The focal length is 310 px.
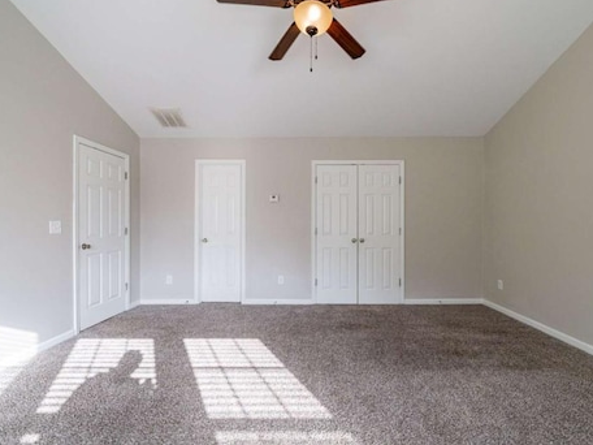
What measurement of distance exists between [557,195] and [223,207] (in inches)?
161

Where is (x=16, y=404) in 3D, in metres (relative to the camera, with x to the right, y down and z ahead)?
(-1.79, 1.17, 2.16)

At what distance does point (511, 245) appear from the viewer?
3.75m

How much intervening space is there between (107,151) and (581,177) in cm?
514

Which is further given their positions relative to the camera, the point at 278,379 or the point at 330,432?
the point at 278,379

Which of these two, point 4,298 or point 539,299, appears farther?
point 539,299

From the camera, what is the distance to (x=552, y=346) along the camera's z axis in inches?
110

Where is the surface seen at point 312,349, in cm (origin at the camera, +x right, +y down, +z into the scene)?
(17, 118, 290)

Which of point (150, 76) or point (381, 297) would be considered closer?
point (150, 76)

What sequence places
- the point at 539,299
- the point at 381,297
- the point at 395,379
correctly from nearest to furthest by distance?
the point at 395,379 < the point at 539,299 < the point at 381,297

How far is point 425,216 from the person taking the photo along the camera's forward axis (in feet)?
14.5

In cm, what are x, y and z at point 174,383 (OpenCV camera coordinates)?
(-87, 117, 234)

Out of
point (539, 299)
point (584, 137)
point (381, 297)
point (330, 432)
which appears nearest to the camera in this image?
point (330, 432)

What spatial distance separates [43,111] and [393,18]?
3.35m

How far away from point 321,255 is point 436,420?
2.88 meters

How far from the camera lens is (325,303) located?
14.7ft

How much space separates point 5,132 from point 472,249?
5340 mm

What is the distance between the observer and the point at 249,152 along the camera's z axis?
4.58 meters

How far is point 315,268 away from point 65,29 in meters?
3.72

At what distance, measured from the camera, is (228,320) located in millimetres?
3828

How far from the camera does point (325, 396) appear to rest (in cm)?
209

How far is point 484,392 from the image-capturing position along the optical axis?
2053mm

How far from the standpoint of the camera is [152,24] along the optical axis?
9.65ft
